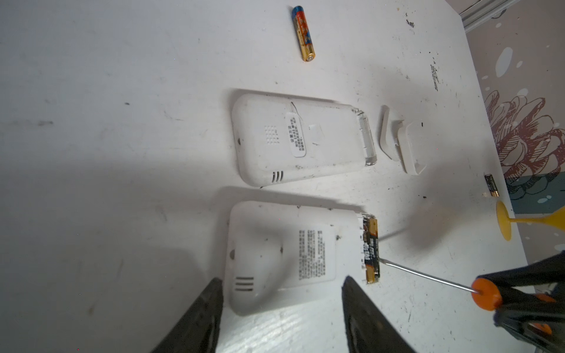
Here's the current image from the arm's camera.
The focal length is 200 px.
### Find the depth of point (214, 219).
around 111 millimetres

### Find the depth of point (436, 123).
around 308 millimetres

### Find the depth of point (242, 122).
around 117 millimetres

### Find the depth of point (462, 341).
around 233 millimetres

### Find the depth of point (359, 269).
around 141 millimetres

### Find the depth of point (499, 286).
around 147 millimetres

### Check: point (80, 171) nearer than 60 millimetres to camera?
no

